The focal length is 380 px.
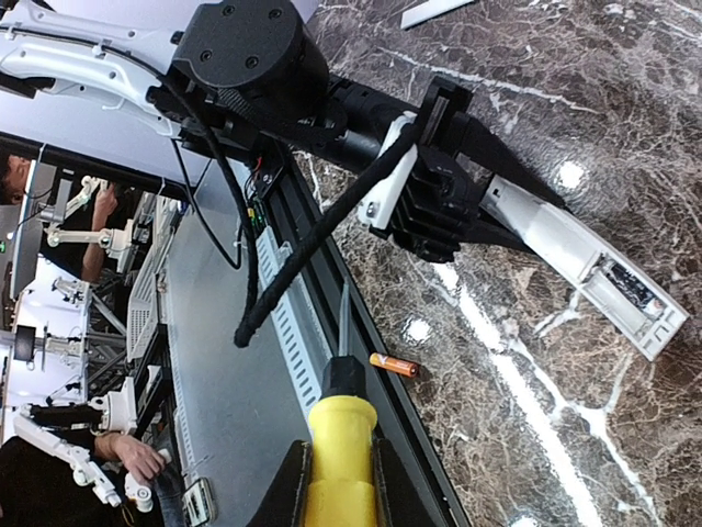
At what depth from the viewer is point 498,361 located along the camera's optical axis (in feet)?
0.75

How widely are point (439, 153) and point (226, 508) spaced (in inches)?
21.35

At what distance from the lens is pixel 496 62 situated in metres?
0.27

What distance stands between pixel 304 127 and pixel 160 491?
855 mm

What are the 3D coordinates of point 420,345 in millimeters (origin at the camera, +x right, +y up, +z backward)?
(61, -62, -280)

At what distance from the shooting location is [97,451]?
28.87 inches

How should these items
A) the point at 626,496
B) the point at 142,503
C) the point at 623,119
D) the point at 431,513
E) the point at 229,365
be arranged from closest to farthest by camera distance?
the point at 626,496
the point at 623,119
the point at 431,513
the point at 229,365
the point at 142,503

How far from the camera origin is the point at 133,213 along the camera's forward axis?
1269 millimetres

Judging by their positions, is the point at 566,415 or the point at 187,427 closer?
the point at 566,415

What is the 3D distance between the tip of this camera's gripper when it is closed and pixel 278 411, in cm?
33.0

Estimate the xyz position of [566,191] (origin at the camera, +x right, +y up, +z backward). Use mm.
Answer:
(148, 48, -212)

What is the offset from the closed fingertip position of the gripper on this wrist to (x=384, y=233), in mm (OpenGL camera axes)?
(18, 65, -62)

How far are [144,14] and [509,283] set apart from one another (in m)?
0.69

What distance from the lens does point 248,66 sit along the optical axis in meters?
0.14

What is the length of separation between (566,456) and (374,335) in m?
0.18

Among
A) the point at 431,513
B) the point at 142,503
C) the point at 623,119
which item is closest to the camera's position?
the point at 623,119

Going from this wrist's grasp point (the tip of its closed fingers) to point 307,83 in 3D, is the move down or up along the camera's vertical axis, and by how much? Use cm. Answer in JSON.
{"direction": "up", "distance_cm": 14.2}

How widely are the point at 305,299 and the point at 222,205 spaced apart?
333 millimetres

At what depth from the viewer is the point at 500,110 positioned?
0.854 feet

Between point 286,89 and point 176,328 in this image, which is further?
point 176,328

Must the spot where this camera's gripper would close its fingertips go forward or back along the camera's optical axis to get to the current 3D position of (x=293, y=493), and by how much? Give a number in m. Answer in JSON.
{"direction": "back", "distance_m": 0.027}

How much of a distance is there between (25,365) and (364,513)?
3.58 m

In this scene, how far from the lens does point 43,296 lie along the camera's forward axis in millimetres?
2896

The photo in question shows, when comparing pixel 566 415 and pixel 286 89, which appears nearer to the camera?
pixel 286 89

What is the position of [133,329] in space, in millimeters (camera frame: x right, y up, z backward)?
(-687, -216, -1105)

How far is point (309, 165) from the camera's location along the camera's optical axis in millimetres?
447

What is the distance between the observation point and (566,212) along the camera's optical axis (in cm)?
18.9
